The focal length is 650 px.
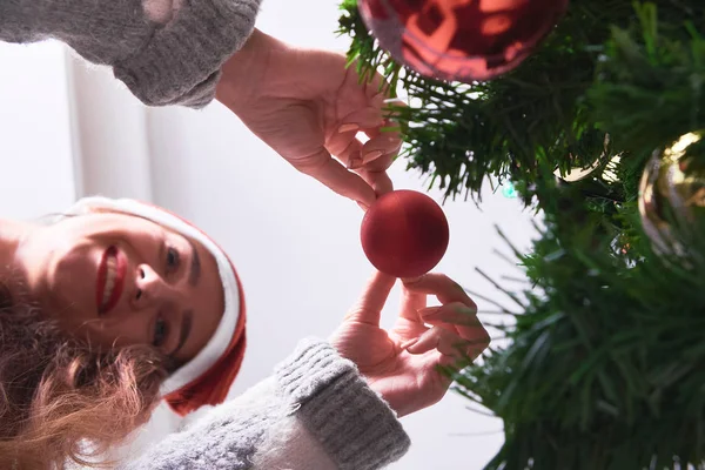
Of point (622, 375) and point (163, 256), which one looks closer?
point (622, 375)

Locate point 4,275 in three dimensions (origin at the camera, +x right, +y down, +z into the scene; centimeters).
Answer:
(-35, 4, 65)

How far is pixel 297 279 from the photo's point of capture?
1.10 meters

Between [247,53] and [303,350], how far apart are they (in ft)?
0.90

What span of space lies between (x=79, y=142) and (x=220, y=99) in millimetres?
611

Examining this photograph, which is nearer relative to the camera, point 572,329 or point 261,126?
point 572,329

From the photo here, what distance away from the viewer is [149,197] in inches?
47.1

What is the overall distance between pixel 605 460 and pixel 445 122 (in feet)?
0.55

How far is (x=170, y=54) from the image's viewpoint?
20.0 inches

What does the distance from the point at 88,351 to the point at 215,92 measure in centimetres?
28

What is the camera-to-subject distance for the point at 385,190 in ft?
1.91

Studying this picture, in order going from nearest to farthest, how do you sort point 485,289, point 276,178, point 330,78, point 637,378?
point 637,378, point 330,78, point 485,289, point 276,178

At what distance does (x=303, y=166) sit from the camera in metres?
0.62

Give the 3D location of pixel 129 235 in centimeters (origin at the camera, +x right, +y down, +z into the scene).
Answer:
(-23, 0, 66)

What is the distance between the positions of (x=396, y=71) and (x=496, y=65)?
0.09 m

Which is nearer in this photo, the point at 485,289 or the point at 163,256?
the point at 163,256

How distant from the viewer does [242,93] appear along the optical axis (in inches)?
23.6

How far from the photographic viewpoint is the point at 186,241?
0.71 meters

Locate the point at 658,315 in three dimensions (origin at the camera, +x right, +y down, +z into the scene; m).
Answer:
(0.10, 0.03, 0.21)

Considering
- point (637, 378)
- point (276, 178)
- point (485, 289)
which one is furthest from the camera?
point (276, 178)

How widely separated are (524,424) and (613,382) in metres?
0.04

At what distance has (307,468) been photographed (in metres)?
0.55

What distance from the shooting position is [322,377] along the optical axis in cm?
55
